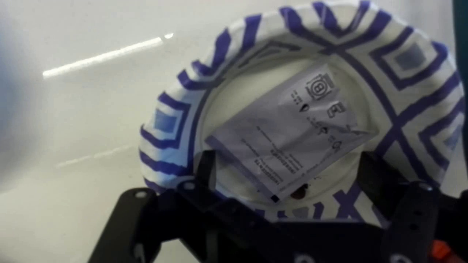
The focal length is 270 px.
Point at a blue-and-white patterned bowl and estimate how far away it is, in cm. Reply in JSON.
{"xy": [413, 96], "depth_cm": 11.6}
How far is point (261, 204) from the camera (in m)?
0.172
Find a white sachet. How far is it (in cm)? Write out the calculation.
Position in the image: (292, 128)
Endpoints: (238, 172), (340, 101)
Size in the image = sqrt((340 - 238)^2 + (172 - 101)^2) = 124 px
Physical size ≈ 7.0 cm
Depth = focal length * physical size / size in the image = 270 * 7.0 / 124 = 15.2 cm
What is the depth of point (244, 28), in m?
0.094
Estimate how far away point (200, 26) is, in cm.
12.9
